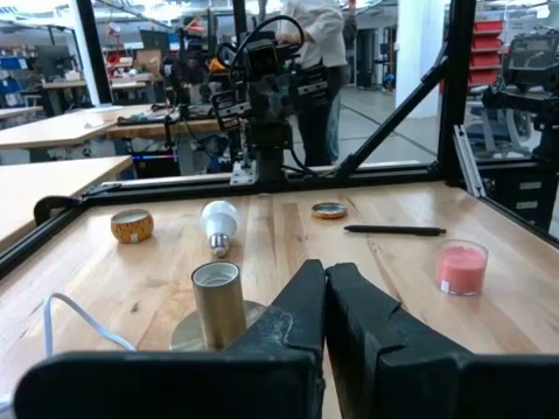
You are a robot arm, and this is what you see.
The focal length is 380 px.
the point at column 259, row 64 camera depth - 57 cm
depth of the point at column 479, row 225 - 55 cm
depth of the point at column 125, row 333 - 38 cm
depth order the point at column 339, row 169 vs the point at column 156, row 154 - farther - the point at column 156, row 154
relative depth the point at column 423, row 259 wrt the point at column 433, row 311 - 10 cm
